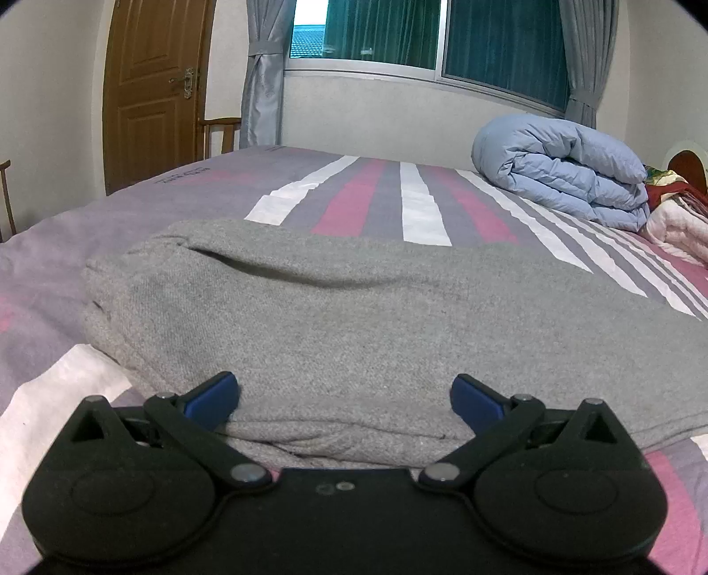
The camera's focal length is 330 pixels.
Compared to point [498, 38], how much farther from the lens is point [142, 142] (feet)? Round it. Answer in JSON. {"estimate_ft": 1}
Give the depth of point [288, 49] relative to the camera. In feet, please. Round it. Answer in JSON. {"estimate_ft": 4}
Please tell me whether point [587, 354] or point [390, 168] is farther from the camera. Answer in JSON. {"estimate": "point [390, 168]"}
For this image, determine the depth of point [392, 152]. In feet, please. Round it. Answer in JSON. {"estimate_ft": 5}
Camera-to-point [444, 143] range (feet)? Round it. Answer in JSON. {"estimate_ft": 5}
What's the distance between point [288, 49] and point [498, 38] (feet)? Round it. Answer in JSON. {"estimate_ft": 4}
